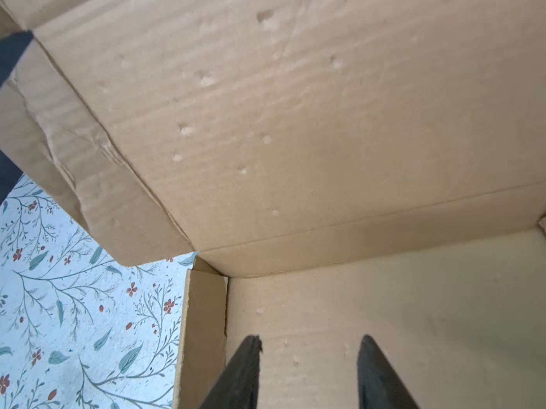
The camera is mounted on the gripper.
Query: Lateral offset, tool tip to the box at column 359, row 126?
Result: Close to 3.0 cm right.
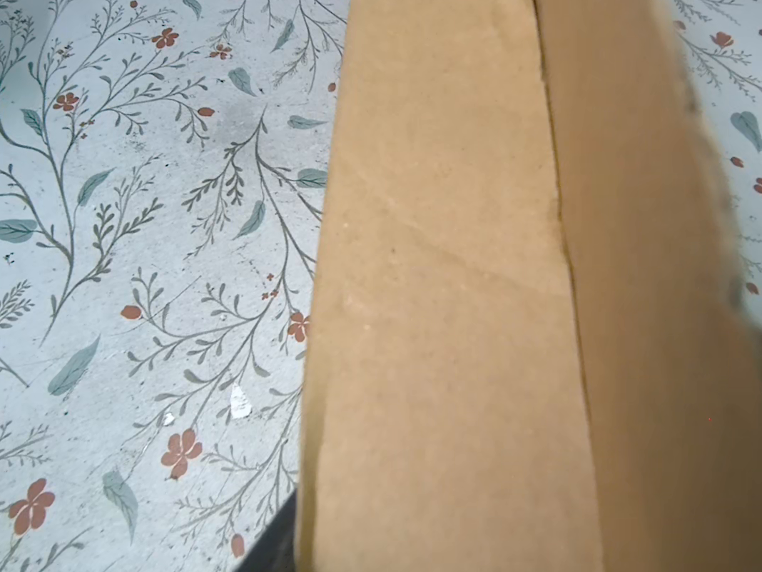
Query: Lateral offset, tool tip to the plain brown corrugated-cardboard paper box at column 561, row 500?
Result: Close to 1.7 cm right.
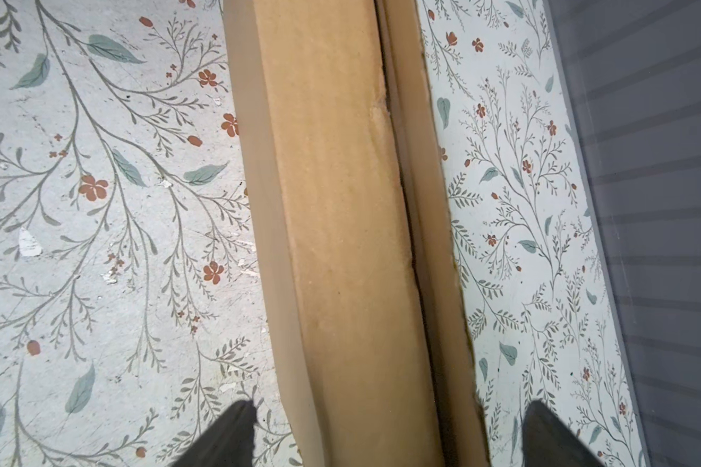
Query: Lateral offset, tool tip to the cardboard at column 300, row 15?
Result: Close to 2.8 cm left.
